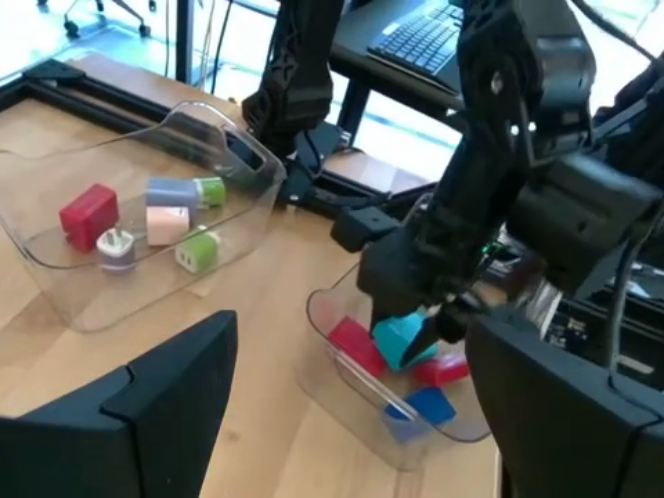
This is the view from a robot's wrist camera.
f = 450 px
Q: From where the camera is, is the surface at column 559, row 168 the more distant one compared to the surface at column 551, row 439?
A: yes
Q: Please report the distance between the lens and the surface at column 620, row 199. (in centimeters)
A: approx. 26.5 cm
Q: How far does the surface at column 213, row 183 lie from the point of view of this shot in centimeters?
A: approx. 53.6 cm
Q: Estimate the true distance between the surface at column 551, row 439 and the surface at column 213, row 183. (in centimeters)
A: approx. 50.6 cm
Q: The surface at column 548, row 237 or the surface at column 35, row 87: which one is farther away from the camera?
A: the surface at column 35, row 87
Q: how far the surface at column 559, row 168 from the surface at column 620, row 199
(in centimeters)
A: approx. 3.8 cm
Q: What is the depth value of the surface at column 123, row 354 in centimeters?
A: approx. 40.0 cm
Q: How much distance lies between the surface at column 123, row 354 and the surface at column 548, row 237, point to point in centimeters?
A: approx. 36.1 cm
